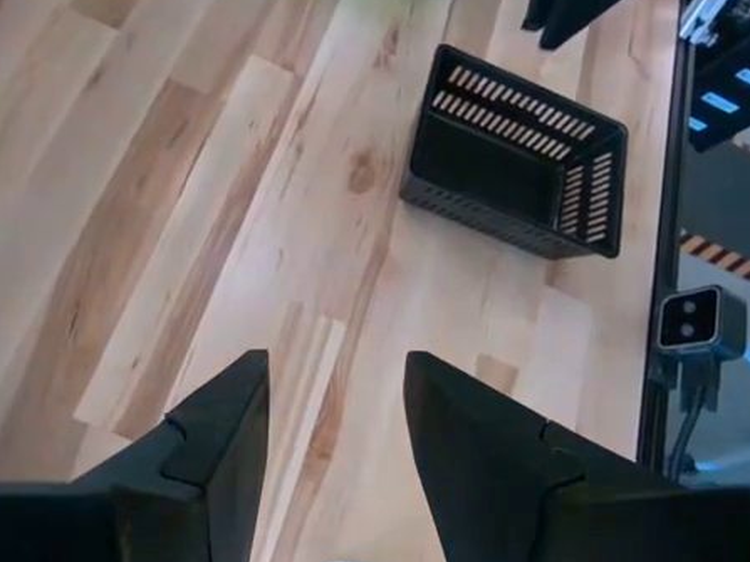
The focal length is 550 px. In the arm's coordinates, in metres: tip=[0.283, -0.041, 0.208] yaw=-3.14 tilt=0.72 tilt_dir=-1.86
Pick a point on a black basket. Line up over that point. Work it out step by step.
Black basket: pixel (515, 171)
Spot straight below the gripper: (223, 441)
Offset right in the picture ≈ 0.219 m
Offset up in the picture ≈ 0.206 m
Picture right, in the arm's axes = (cos(yaw), sin(yaw)) = (cos(-3.14), sin(-3.14)) = (-1.000, -0.002)
Picture up, in the arm's axes = (-sin(yaw), cos(yaw)) = (0.002, -1.000)
Move = offset right × picture right + offset up × picture up = 0.219 × (-1.000, -0.002) + 0.206 × (0.002, -1.000) = (-0.219, -0.206) m
Goal = tip + move = (0.283, -0.041) + (-0.219, -0.206) = (0.064, -0.247) m
Length of the move = √((-0.219)² + (-0.206)²) = 0.301 m
Lined up before moving (within 0.02 m)? 0.301 ≥ 0.02, so no
